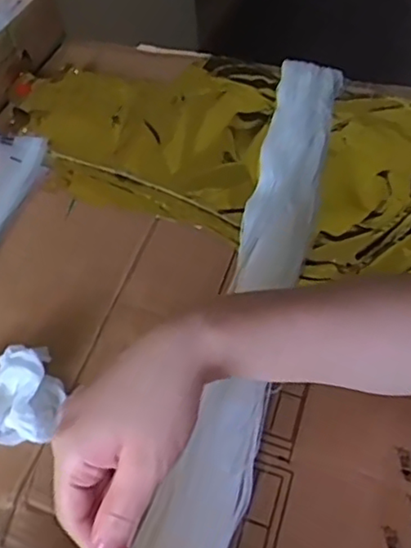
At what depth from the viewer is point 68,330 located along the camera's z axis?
0.515m

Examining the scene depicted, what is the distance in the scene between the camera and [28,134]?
25.29 inches

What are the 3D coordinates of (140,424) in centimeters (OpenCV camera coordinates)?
(-3.0, 7.0, 31.5)

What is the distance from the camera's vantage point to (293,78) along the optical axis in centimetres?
66.6

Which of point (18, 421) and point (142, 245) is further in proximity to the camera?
point (142, 245)

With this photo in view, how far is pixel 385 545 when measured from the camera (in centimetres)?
42.5

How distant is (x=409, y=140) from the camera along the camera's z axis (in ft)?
2.047

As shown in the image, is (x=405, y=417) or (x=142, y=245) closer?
(x=405, y=417)

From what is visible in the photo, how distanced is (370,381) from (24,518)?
238 millimetres

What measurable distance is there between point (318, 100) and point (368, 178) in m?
0.097

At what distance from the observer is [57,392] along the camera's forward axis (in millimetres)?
477

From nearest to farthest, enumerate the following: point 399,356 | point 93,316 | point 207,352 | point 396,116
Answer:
point 207,352
point 399,356
point 93,316
point 396,116

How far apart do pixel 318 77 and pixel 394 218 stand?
0.195m

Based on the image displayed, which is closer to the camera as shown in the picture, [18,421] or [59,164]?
[18,421]

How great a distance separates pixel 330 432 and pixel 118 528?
0.195m

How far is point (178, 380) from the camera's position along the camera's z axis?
0.324 meters

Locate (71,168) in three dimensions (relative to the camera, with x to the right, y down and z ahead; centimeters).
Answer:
(-12.9, -10.2, 61.9)

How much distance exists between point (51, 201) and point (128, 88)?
178mm

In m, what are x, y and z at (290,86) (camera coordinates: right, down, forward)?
(0.088, -0.193, 0.655)

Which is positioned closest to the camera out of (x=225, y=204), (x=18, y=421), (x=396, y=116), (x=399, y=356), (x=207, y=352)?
(x=207, y=352)

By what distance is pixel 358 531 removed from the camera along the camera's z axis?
43.3 centimetres

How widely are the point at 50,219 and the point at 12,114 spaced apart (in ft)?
0.555

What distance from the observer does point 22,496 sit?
444 millimetres
